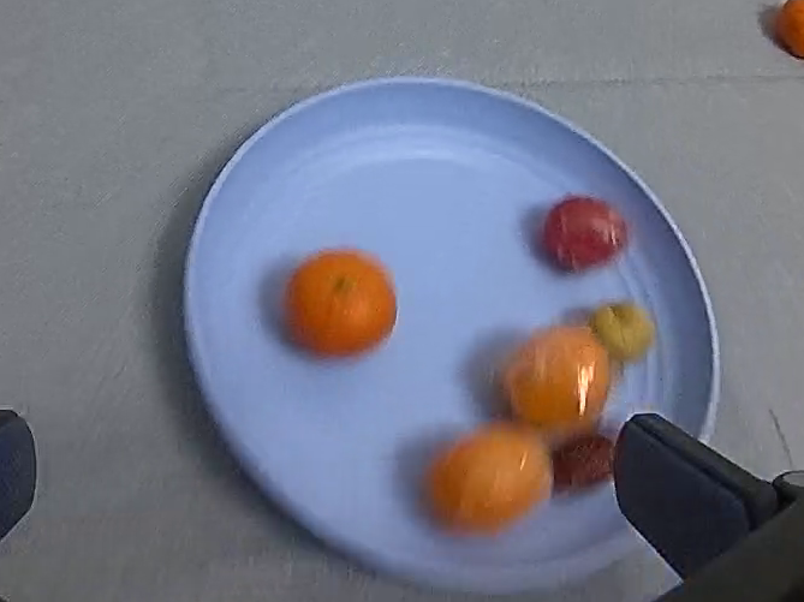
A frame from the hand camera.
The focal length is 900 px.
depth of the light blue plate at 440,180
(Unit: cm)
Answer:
From the viewpoint of this photo, the light blue plate at 440,180 is 35.0 centimeters away.
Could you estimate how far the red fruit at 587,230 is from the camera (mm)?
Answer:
Looking through the camera, the red fruit at 587,230 is about 334 millimeters away.
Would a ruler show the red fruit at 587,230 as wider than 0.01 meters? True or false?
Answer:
true
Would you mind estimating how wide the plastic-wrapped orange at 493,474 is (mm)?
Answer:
To grasp the plastic-wrapped orange at 493,474, the gripper must open about 42 millimeters.
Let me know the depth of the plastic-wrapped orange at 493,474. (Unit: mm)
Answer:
Relative to the camera, the plastic-wrapped orange at 493,474 sits at a depth of 268 millimeters.
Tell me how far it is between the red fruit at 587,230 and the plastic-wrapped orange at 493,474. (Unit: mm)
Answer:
Going straight from the red fruit at 587,230 to the plastic-wrapped orange at 493,474 covers 110 millimeters.
